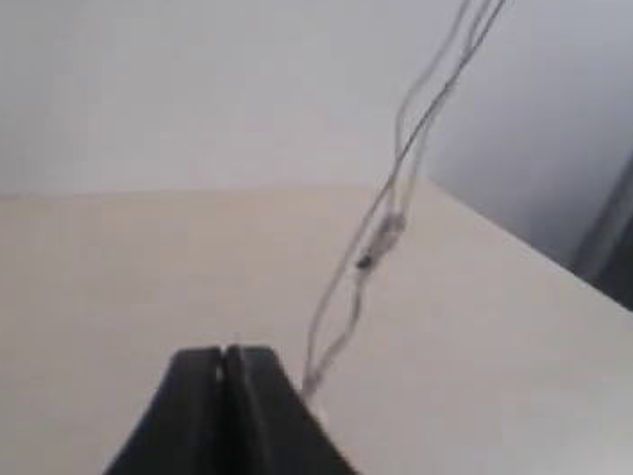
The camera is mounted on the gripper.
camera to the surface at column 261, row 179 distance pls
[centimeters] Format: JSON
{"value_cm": 95.1}

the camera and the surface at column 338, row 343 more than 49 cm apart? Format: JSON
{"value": true}

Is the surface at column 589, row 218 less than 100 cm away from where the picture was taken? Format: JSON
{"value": false}

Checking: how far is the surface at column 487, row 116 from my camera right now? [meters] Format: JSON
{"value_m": 1.176}

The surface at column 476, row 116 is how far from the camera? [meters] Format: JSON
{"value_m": 1.160}

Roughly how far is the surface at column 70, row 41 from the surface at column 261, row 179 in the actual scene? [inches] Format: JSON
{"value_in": 12.1}

